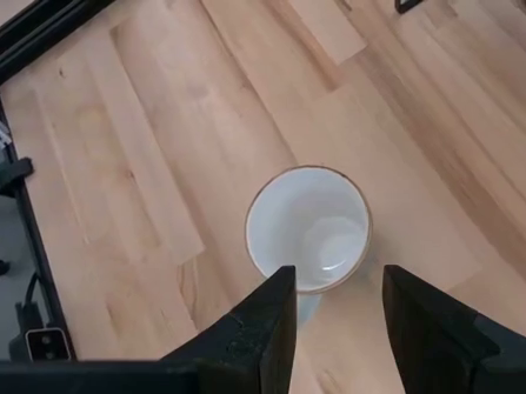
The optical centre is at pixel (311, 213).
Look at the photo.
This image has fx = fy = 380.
Input: Work out the vector from the gripper's fingertips to the white mug, giving x, y, z in centimeters along the camera axes x right, y down, z forward.
Output: (-1.0, -0.7, 27.8)
